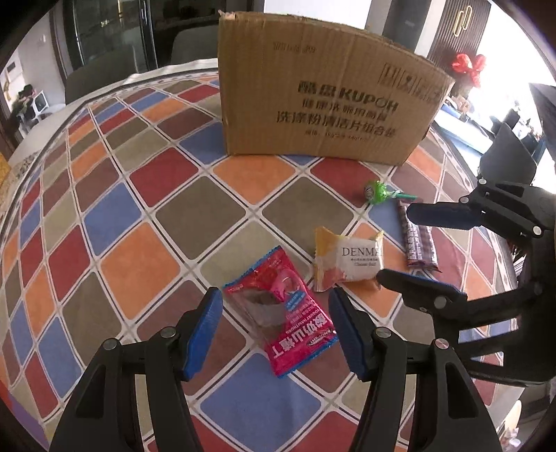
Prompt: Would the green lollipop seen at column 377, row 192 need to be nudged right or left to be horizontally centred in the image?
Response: left

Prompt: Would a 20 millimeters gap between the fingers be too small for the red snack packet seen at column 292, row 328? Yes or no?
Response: yes

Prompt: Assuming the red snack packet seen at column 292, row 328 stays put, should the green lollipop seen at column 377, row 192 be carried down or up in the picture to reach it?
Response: down

